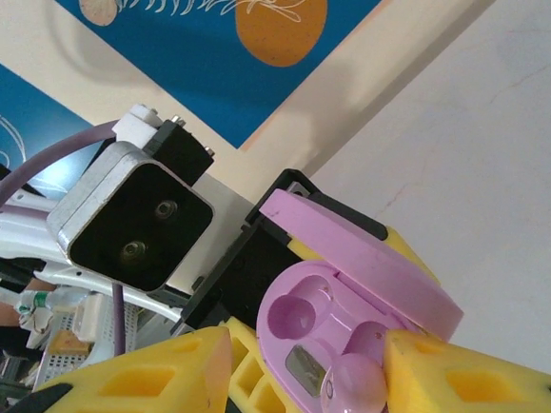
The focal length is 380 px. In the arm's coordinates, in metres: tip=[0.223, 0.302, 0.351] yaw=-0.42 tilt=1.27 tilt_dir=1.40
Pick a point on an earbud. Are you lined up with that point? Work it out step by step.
Earbud: at (352, 393)
Spot straight below the gripper: (341, 361)
Gap right in the image ≈ 0.009 m
Gap up in the image ≈ -0.011 m
Image right, in the arm's axes = (cos(yaw), sin(yaw)) = (cos(-0.42), sin(-0.42)) = (0.913, -0.408)
Image up, in the arm's axes = (-sin(yaw), cos(yaw)) = (0.408, 0.913)
Move = gap right × image right + gap up × image up = 0.009 × (0.913, -0.408) + (-0.011) × (0.408, 0.913) = (0.004, -0.014) m
Target = tip + move = (0.223, 0.302) + (0.004, -0.014) = (0.227, 0.288) m
Length of the move = √(0.004² + (-0.014)²) = 0.015 m
Lined up (within 0.02 m)? 0.015 < 0.02, so yes
